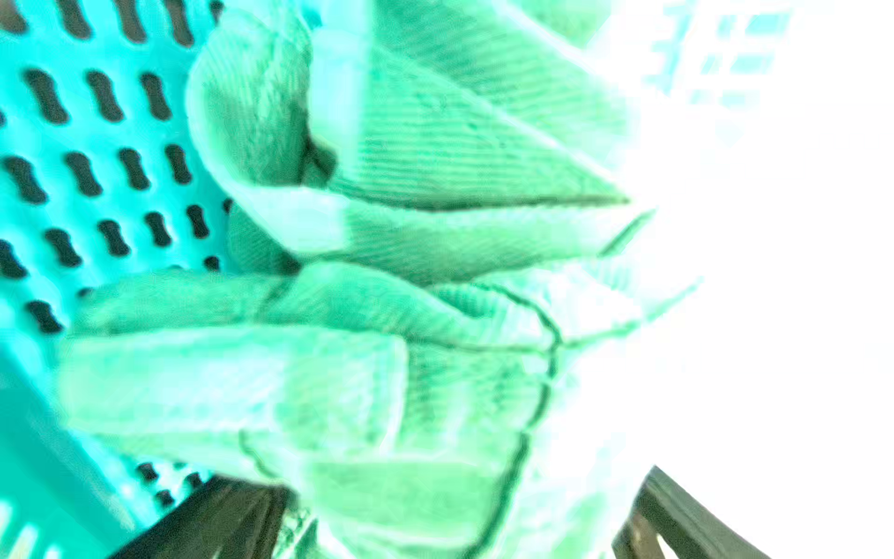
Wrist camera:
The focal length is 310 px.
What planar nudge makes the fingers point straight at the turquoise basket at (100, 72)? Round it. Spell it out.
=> Left: three inches, up: four inches
